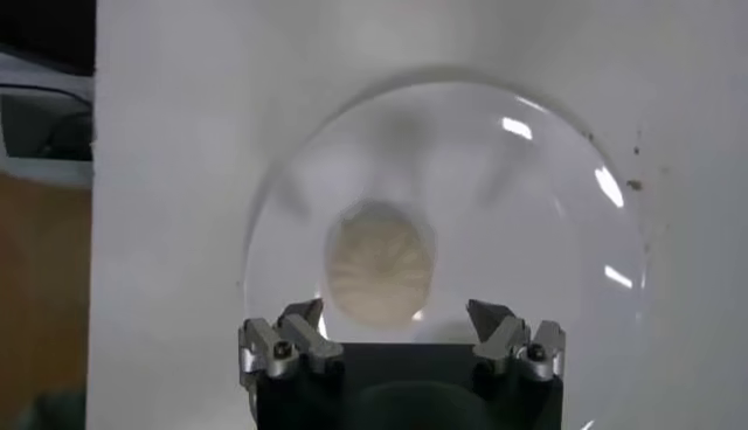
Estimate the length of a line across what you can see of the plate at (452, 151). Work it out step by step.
True span: about 31.6 cm
Edge pixels: (280, 168), (646, 297)
Span in the image = sqrt((646 - 280)^2 + (297 - 168)^2) = 388 px
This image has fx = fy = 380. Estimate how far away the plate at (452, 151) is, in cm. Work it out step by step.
Depth = focal length * true span / span in the image = 380 * 31.6 / 388 = 30.9 cm
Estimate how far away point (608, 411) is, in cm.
31.7
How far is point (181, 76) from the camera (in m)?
0.293
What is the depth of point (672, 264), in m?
0.329
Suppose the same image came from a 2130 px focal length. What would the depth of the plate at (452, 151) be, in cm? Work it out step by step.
Depth = focal length * true span / span in the image = 2130 * 31.6 / 388 = 173.5 cm
